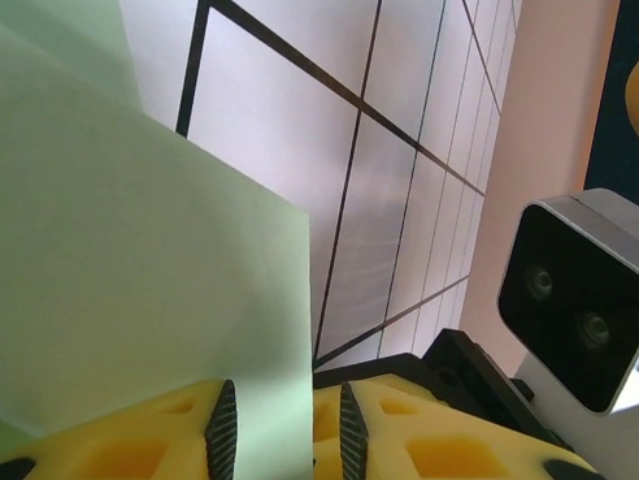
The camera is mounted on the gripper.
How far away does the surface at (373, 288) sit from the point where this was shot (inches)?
10.1 in.
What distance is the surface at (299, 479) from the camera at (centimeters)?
12.2 cm.
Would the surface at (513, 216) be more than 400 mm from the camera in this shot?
Yep.
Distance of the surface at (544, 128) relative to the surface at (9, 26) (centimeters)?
72.2 cm.
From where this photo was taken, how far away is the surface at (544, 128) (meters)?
0.691 m.
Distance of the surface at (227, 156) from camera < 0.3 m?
Yep.
